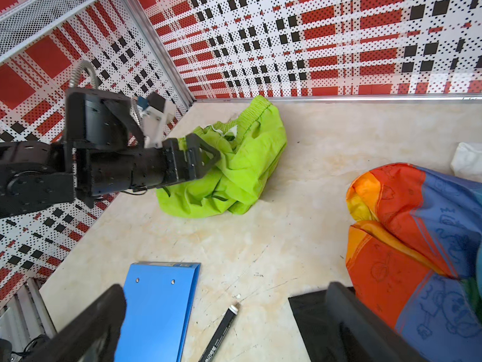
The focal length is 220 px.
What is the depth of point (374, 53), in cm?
46.5
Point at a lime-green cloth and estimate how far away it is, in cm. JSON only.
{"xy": [231, 186], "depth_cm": 40.9}
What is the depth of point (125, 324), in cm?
39.0
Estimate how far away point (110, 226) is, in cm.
59.3
